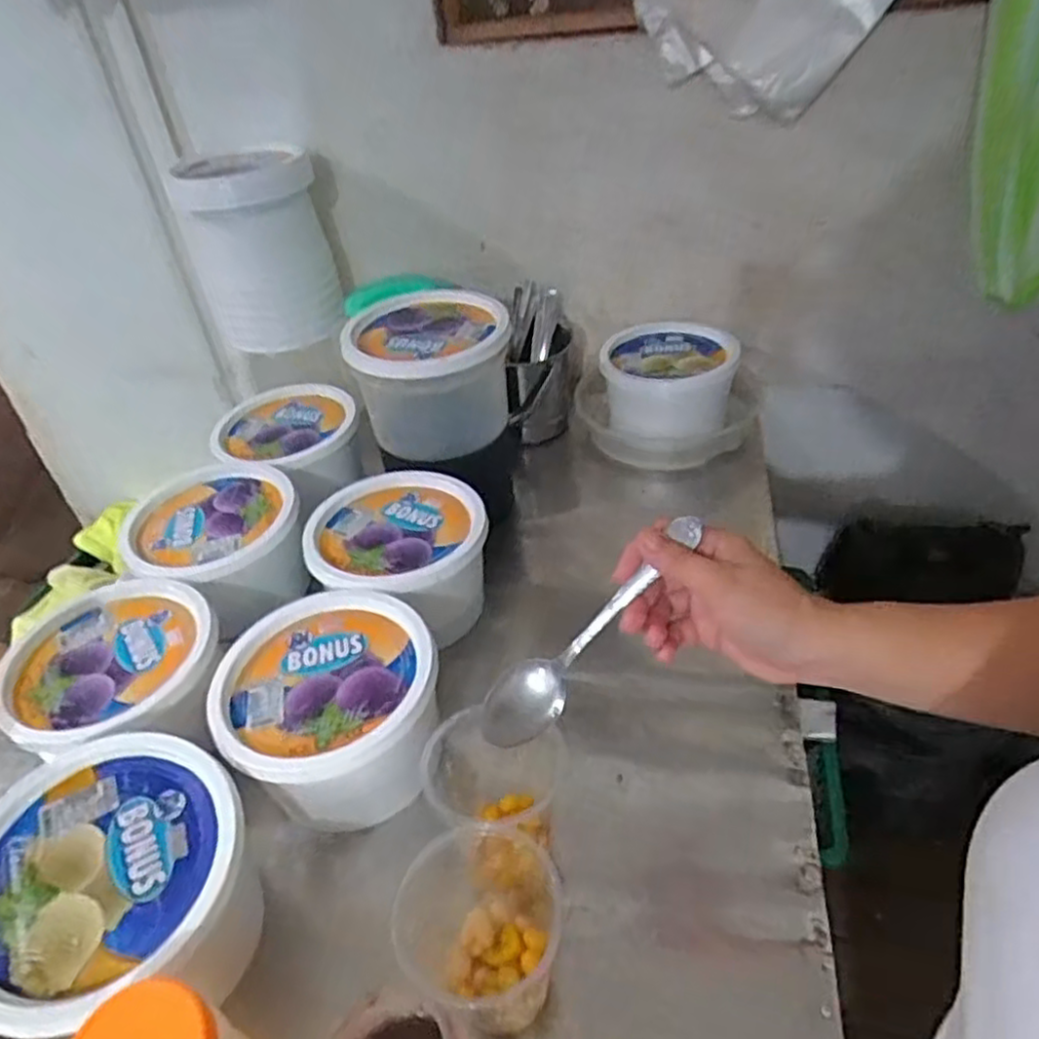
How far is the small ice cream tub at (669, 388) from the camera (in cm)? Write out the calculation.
Endpoints: (599, 366), (738, 366)
Physical size ≈ 18.6 cm
Apparent size = 738 − 599 = 139 px
Focal length ≈ 730 px
Distance = focal length × physical size ÷ apparent size = 730 × 18.6 ÷ 139 = 97.7 cm
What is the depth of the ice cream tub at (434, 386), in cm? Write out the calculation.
Endpoints: (424, 291), (424, 462)
Physical size ≈ 18.6 cm
Apparent size = 462 − 291 = 171 px
Distance = focal length × physical size ÷ apparent size = 730 × 18.6 ÷ 171 = 79.4 cm
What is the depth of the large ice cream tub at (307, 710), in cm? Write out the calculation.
Endpoints: (324, 592), (324, 831)
Physical size ≈ 19.3 cm
Apparent size = 831 − 592 = 239 px
Distance = focal length × physical size ÷ apparent size = 730 × 19.3 ÷ 239 = 58.9 cm
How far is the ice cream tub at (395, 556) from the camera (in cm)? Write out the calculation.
Endpoints: (301, 540), (487, 539)
Physical size ≈ 18.5 cm
Apparent size = √((487 − 301)² + (540 − 539)²) = 186 px
Distance = focal length × physical size ÷ apparent size = 730 × 18.5 ÷ 186 = 72.6 cm
